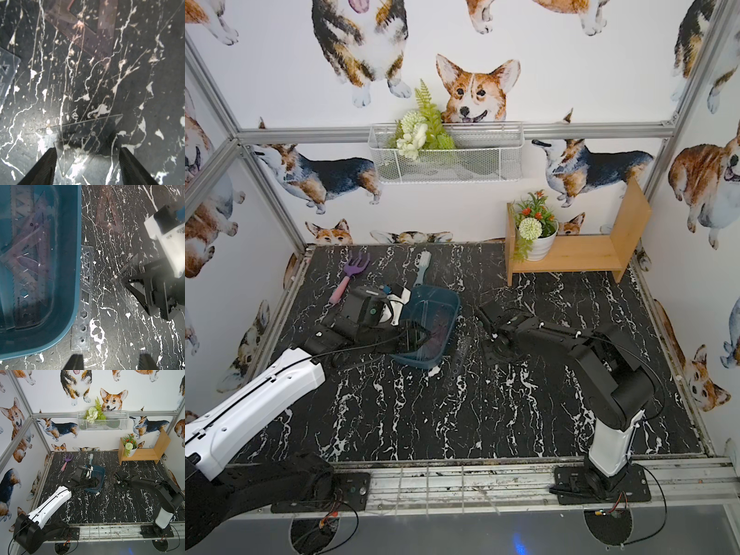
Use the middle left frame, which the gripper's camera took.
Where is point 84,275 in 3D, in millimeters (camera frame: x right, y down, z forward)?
(-12, -4, 290)

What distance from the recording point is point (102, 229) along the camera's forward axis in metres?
0.314

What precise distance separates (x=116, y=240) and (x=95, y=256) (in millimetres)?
58

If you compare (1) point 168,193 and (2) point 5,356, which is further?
(1) point 168,193

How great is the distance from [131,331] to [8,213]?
0.273 m

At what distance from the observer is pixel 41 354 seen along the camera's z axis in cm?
25.3

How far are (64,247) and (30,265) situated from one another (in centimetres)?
5.2

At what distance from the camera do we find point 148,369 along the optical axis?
0.257 feet

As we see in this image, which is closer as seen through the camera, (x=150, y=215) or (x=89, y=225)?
(x=89, y=225)

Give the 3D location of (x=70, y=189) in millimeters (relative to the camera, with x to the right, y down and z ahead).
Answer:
(-32, -120, 245)

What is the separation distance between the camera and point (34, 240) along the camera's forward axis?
0.258 metres

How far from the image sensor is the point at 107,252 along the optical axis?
0.314 m

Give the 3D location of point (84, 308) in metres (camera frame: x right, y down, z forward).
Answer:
(-0.012, 0.047, 0.285)

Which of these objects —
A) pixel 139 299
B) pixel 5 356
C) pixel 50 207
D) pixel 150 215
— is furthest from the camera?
pixel 150 215

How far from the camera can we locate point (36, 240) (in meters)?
0.259

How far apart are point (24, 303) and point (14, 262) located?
5.4cm

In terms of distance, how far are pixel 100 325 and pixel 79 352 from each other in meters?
0.051

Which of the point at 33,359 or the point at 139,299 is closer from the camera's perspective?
the point at 33,359

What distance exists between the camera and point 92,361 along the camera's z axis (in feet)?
0.927

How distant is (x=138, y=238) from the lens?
0.351 meters

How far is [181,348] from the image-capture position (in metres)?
0.377

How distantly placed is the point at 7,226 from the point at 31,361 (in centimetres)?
17.6

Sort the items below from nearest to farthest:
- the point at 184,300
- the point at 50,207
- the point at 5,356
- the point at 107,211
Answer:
the point at 5,356
the point at 184,300
the point at 50,207
the point at 107,211
